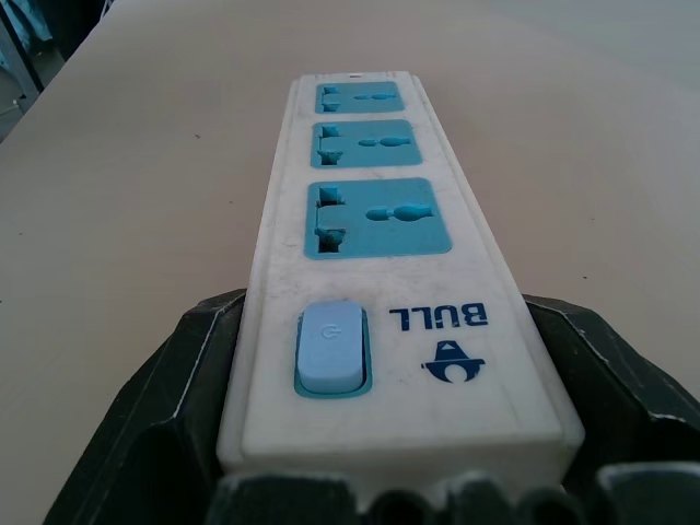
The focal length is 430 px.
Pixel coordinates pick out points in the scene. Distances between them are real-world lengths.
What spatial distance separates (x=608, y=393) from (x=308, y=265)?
0.058 meters

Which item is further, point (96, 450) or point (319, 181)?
point (319, 181)

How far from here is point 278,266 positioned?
0.093 m

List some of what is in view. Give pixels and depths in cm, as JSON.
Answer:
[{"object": "strip", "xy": [382, 273], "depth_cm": 9.0}]

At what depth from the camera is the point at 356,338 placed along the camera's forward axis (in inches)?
2.88

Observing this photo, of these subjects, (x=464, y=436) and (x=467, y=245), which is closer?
(x=464, y=436)

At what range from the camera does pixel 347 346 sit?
0.072 m

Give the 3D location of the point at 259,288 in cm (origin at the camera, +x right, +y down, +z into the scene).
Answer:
(-1.7, 0.5, 8.9)

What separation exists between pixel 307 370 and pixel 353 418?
0.010m

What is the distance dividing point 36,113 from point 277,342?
0.273m

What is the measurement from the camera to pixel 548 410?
2.60 inches

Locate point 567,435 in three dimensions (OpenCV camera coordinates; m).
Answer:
(0.033, 0.026, 0.064)

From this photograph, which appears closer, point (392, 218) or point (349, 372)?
point (349, 372)

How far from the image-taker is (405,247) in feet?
0.317

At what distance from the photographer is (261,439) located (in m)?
0.064

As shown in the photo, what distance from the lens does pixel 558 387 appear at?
6.9 centimetres

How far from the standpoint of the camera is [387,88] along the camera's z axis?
0.571 feet
